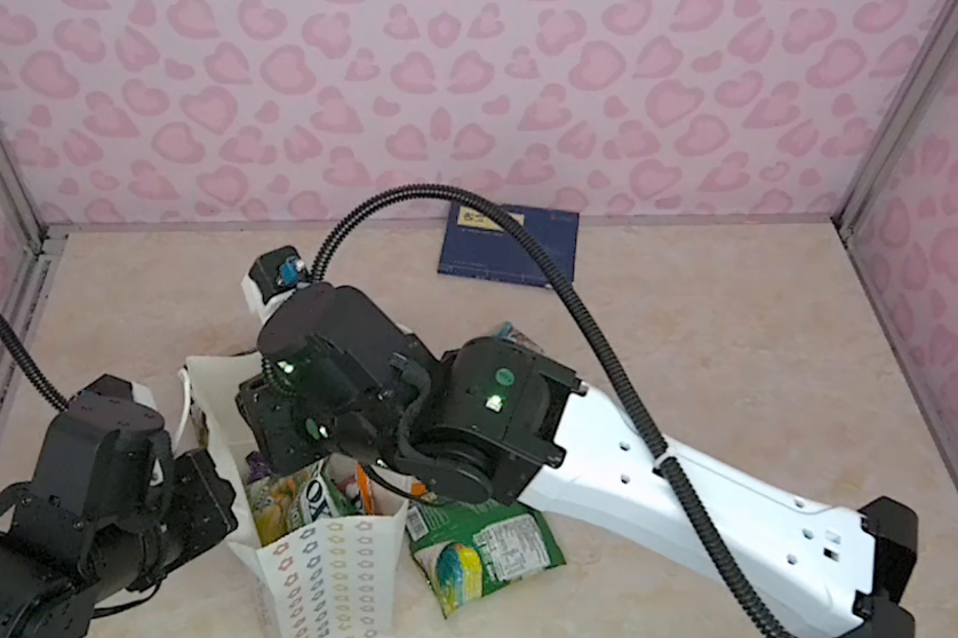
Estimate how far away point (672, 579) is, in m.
0.91
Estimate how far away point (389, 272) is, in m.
1.15
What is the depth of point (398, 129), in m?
1.14
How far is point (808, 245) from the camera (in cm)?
121.8
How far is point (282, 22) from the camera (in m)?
1.02
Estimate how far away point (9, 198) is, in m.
1.18
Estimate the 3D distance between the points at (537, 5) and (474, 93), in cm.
13.7
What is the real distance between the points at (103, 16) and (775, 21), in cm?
80.2
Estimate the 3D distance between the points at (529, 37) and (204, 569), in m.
0.73
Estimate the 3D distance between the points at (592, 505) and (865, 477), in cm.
67.8
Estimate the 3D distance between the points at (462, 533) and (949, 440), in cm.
64.3
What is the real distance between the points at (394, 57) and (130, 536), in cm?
70.5
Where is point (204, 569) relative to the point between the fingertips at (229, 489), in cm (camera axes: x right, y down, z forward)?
-0.5, 4.4, -6.8
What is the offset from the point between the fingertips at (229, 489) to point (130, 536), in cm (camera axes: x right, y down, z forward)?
-3.0, -0.7, -16.5
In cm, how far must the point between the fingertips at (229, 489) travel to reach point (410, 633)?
28.6
